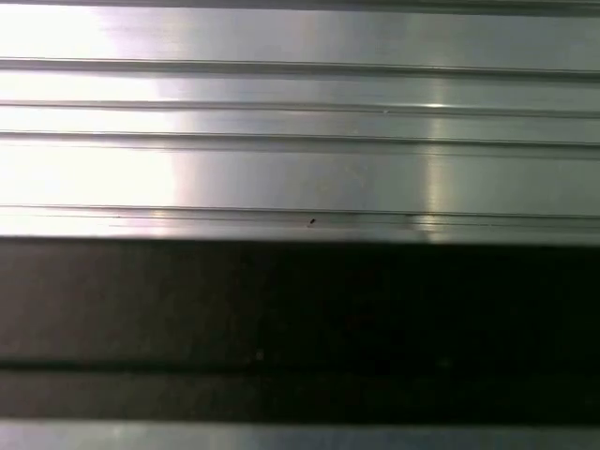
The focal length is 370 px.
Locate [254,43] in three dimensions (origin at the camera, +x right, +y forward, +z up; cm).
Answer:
(-2.3, 19.4, 9.8)

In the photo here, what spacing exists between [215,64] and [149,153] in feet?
0.193

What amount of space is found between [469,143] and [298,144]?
0.300ft

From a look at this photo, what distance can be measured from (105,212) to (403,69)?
0.178 metres

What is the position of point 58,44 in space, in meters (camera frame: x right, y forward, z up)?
(-0.126, 0.193, 0.098)

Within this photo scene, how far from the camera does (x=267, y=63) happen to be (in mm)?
194

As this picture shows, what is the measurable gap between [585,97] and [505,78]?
43mm

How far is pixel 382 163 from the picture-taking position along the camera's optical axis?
20.2cm

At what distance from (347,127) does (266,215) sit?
6.4cm

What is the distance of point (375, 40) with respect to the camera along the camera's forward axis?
19.4 cm

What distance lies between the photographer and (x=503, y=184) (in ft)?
0.656

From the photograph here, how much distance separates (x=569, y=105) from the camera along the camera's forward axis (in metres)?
0.192

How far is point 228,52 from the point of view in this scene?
0.635 feet

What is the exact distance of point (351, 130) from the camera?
0.199 m

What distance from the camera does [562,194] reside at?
0.198 m

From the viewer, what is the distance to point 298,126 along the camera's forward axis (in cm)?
19.8

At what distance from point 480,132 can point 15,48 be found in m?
0.249

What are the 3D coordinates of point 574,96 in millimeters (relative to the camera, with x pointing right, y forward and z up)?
(144, 192, 70)
